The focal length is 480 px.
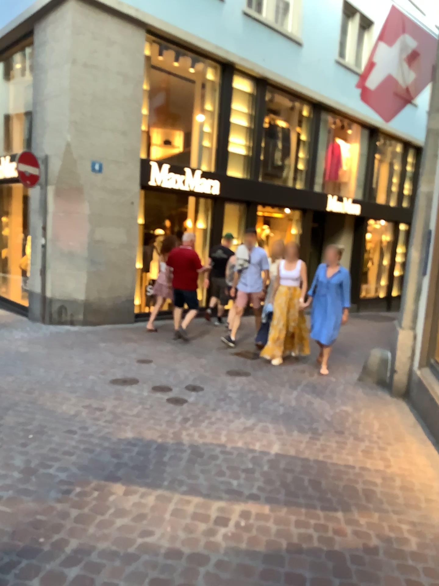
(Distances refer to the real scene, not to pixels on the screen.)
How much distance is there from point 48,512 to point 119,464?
0.63m

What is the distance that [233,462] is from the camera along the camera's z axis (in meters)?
3.05

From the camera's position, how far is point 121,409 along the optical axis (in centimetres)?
388

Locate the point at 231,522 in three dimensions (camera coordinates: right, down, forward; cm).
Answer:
(6, 116, 236)

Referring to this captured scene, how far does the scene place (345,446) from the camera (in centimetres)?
346

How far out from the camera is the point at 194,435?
3479mm

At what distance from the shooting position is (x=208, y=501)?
2539 millimetres

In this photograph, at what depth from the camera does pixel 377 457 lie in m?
3.29

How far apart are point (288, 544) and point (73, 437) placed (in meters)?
1.68

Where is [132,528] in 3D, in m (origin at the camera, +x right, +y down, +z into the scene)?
(-0.40, 1.13, 2.23)

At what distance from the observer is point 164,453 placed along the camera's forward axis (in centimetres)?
311

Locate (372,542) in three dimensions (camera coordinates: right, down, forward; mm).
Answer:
(726, 1204, 2254)

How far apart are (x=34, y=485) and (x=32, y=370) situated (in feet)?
7.94

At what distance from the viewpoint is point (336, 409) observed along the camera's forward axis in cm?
432

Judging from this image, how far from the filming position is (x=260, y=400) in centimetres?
447
